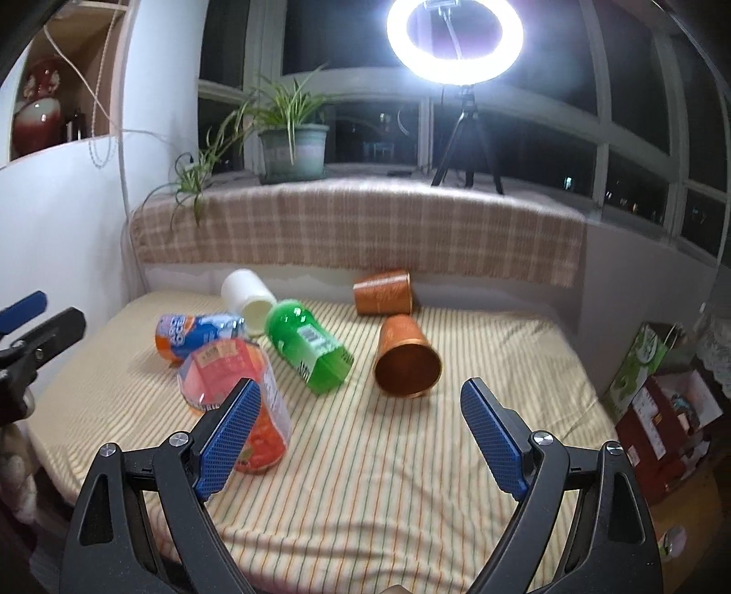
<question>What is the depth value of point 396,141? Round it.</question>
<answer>102 centimeters.</answer>
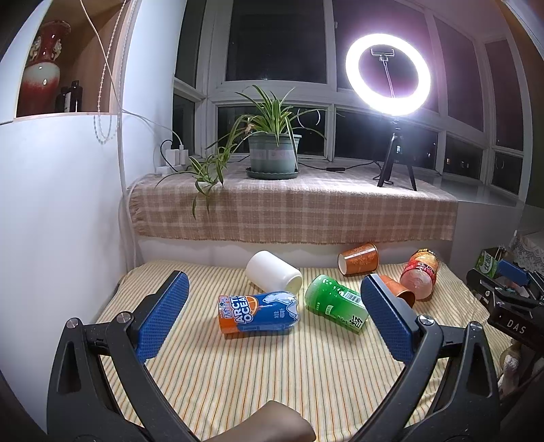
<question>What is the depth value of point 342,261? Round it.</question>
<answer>45 centimeters.</answer>
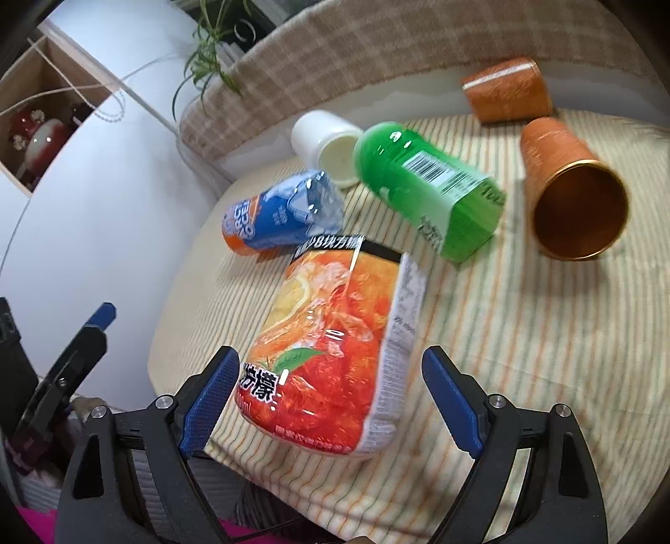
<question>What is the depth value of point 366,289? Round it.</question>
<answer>11 centimeters.</answer>
